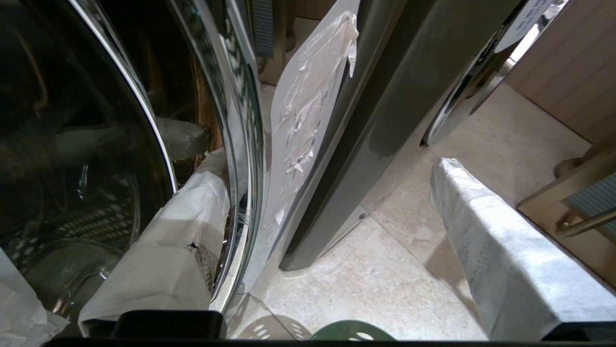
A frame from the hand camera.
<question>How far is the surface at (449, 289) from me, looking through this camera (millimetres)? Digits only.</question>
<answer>723</answer>
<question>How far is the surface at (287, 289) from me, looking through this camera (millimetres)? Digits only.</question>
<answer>640</answer>
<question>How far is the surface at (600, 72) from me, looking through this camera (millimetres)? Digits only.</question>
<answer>1002</answer>
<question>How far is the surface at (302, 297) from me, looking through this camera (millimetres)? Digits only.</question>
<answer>639</answer>
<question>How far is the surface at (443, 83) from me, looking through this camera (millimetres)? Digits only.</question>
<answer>259</answer>
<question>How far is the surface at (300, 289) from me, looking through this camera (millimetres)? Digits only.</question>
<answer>646</answer>
